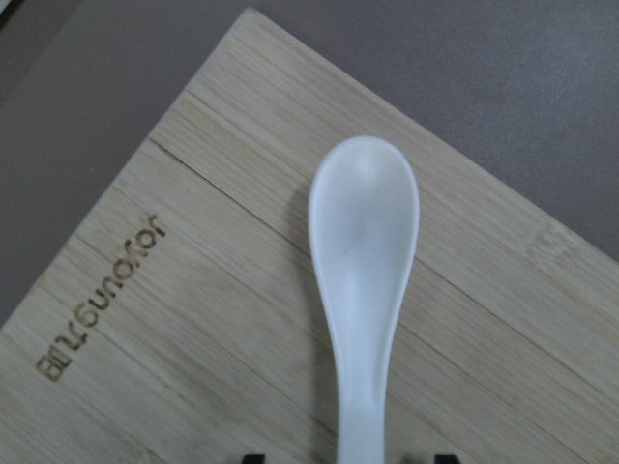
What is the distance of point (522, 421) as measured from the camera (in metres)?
0.155

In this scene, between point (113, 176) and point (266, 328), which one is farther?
point (113, 176)

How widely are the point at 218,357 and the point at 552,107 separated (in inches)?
6.35

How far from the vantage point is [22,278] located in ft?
0.586

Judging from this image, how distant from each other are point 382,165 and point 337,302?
0.153 ft

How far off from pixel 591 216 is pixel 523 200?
36 millimetres

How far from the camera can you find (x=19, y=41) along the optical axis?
0.610 feet

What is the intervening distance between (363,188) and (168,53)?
0.339 feet

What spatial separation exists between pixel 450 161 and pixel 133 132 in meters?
0.125

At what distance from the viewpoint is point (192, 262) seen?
162 millimetres

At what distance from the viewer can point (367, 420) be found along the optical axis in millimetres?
140

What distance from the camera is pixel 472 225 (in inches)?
6.34

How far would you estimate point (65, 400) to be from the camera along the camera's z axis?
6.31 inches

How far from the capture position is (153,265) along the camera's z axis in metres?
0.163

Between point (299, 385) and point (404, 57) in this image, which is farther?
point (404, 57)

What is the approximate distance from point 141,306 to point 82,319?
22 millimetres

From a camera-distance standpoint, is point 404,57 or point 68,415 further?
point 404,57

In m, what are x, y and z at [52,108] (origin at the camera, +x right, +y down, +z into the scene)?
(-0.106, -0.050, 0.183)

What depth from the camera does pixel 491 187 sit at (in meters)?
0.162

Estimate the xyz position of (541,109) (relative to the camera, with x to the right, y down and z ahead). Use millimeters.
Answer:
(92, -48, 178)

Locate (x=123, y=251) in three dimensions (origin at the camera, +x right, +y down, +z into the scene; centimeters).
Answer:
(-6.8, 0.8, 16.3)
